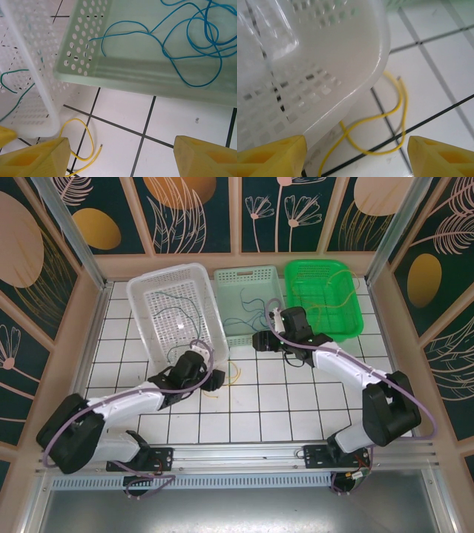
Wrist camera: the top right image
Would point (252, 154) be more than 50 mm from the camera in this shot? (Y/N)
Y.
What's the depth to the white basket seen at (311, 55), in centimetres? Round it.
16
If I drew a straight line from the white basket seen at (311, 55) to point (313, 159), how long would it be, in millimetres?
110
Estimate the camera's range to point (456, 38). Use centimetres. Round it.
23
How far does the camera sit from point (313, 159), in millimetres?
141
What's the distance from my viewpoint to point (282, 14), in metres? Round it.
0.17
